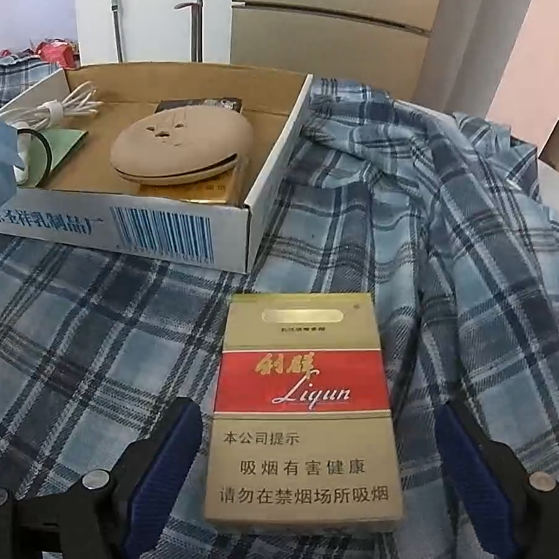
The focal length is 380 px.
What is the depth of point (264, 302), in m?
0.144
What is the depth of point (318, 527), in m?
0.094
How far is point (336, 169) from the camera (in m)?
0.249
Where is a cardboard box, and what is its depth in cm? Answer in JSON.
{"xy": [301, 435], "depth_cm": 10.7}
